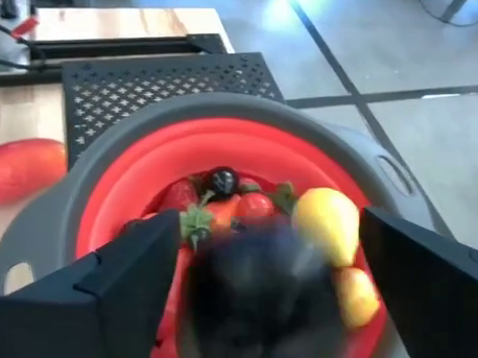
Turning the photo 90 degrees so its left edge becomes the bottom, would the strawberry @ (181,196) be below or above the gripper? Answer: Below.
Sliding the yellow fruit @ (359,299) straight sideways in the image until it meets the dark round fruit @ (222,180), which direction would it travel: left or right? Answer: Left.
If my eyes are on the yellow fruit @ (359,299) and I'm where the camera is, should I glance right or left to spot the strawberry @ (181,196)? Answer: Left.
